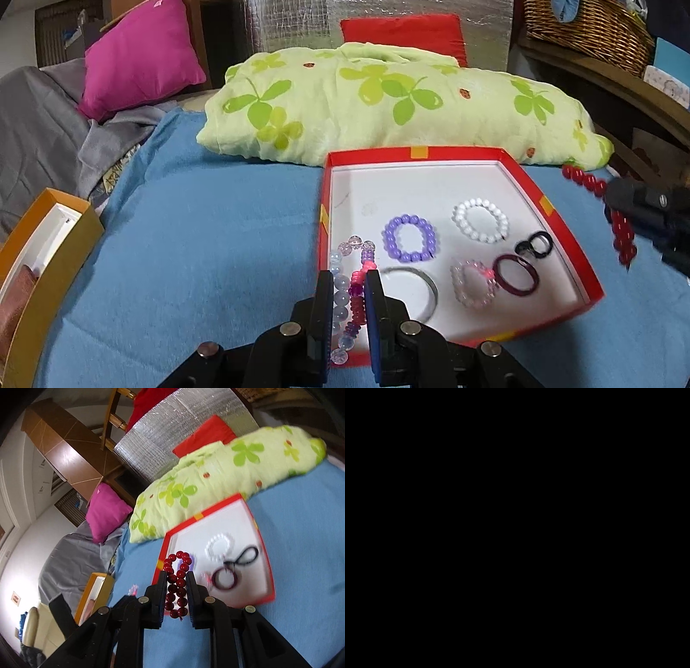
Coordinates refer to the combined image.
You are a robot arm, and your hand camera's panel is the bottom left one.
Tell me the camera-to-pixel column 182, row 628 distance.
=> Around 215mm
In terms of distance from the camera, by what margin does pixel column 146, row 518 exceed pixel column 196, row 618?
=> Around 411mm
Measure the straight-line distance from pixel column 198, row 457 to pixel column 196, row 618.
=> Around 676mm
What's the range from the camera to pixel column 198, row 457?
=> Around 557mm
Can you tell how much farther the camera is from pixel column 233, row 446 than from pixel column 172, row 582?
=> Around 157mm
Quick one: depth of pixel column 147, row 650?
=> Around 222mm
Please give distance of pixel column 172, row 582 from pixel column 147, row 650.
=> Around 247mm
